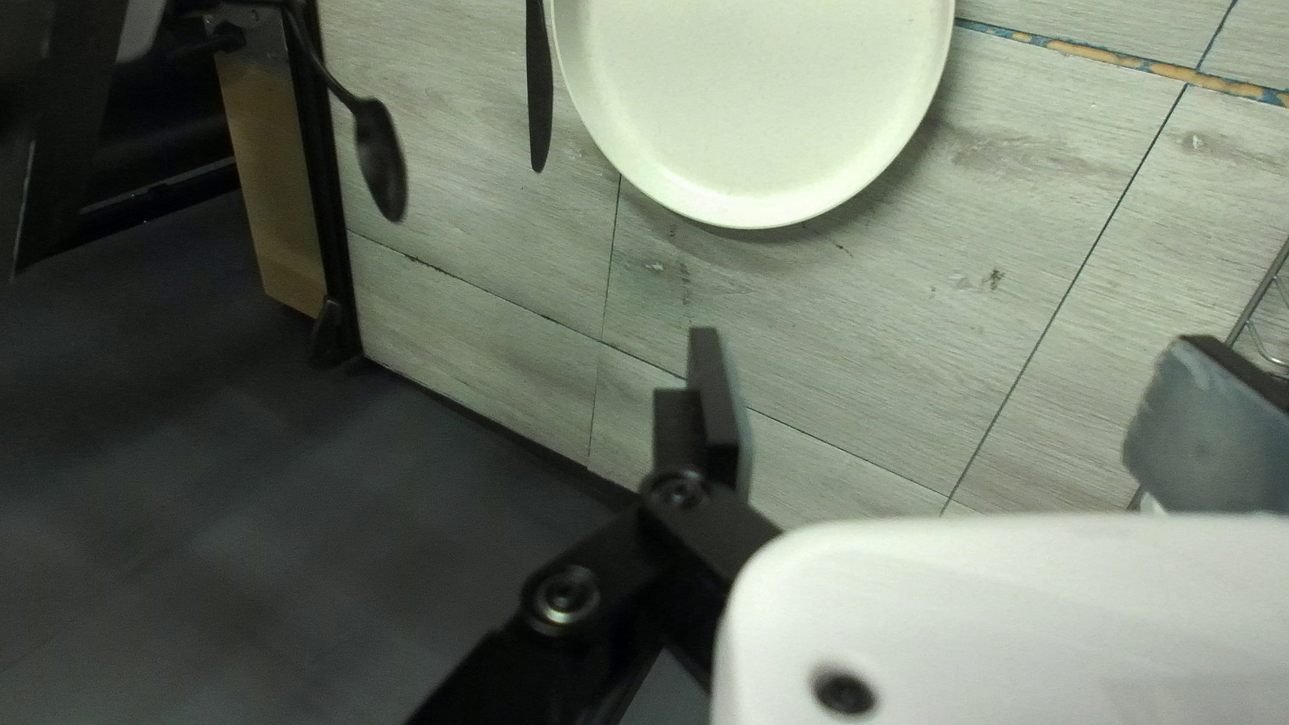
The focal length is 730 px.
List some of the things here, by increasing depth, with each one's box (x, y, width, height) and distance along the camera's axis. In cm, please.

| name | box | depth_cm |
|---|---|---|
| metal wire rack | [1226, 241, 63, 138] | 39.3 |
| white plate | [551, 0, 402, 229] | 47.2 |
| black knife | [526, 0, 28, 173] | 53.2 |

